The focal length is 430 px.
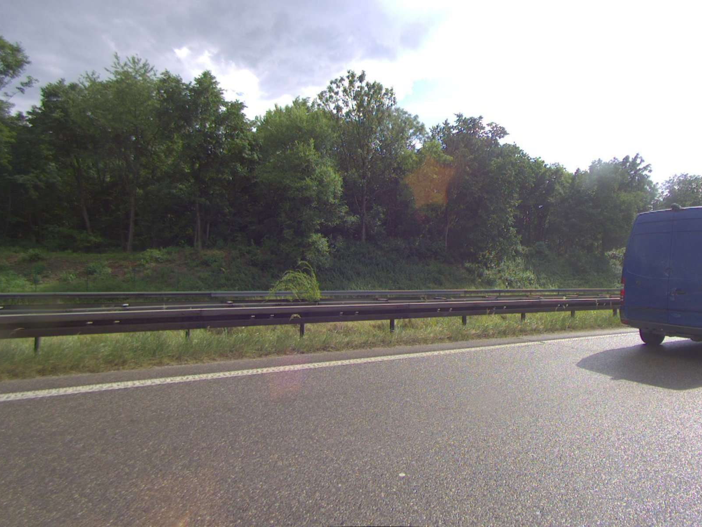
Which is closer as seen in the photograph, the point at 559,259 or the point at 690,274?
the point at 690,274

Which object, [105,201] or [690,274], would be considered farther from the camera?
[105,201]

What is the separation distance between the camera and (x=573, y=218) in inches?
2100

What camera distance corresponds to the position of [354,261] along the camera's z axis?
37.7 m

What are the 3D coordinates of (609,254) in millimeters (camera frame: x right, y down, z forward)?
(4881, -155, 7869)

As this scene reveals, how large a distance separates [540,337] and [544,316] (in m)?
1.96

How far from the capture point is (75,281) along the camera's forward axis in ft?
93.2

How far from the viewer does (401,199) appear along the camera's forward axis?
5072 cm

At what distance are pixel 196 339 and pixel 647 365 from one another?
23.3 feet

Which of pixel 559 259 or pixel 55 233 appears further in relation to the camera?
pixel 559 259

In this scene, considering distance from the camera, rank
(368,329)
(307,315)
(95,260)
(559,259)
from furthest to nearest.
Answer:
1. (559,259)
2. (95,260)
3. (368,329)
4. (307,315)

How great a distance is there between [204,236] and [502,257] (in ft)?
101

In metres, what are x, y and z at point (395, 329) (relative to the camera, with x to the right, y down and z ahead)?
(0.94, 1.30, 8.87)

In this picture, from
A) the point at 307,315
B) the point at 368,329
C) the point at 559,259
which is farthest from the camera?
the point at 559,259

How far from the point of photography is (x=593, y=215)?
54.1m

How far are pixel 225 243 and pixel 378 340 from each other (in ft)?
116

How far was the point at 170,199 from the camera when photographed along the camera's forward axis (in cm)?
3975

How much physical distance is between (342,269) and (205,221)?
43.5 feet

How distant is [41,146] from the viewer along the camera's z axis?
134 feet

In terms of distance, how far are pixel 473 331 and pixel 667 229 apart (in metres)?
4.01

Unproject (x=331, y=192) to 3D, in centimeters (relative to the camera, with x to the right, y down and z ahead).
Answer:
(-152, -546, 3493)

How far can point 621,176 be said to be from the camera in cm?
6138

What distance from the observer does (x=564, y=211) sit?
185 feet
